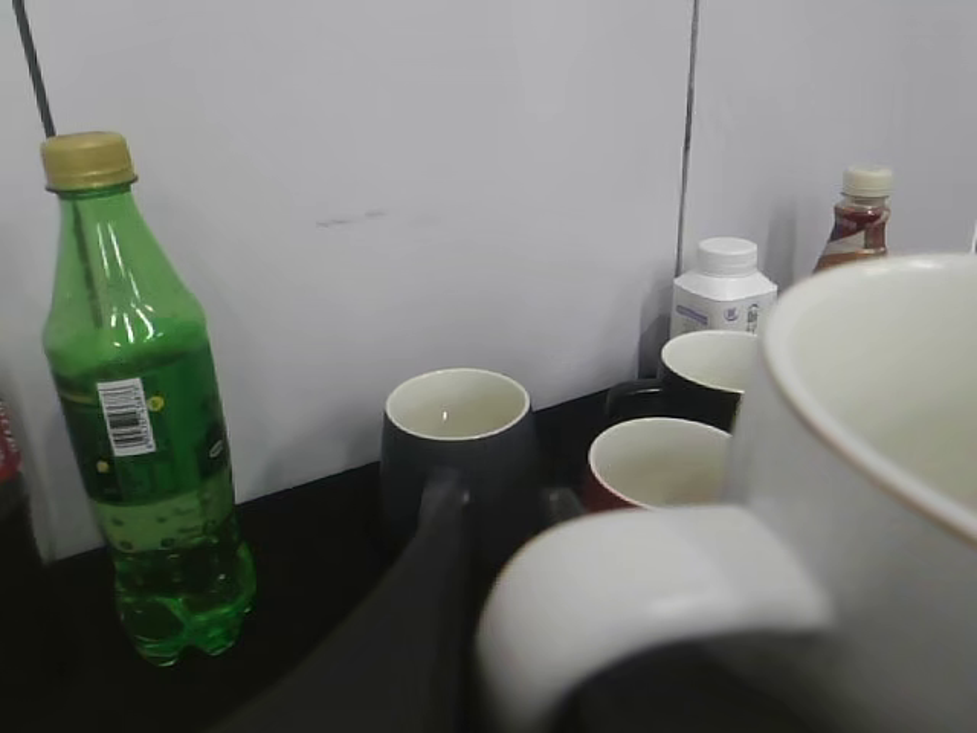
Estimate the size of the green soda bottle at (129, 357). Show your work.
Actual size ≈ 22.6 cm
Edge pixels: (83, 134), (189, 647)
Size in the image = √((189 - 83)² + (647 - 134)²) = 524 px
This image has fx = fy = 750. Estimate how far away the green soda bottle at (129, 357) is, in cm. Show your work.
Distance from the camera = focal length × actual size / size in the image = 750 × 22.6 / 524 = 32.3 cm
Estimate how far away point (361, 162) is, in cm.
42.9
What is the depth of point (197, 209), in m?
0.396
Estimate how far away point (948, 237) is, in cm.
72.6
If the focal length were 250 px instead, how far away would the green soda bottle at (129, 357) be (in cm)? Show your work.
Distance from the camera = focal length × actual size / size in the image = 250 × 22.6 / 524 = 10.8 cm
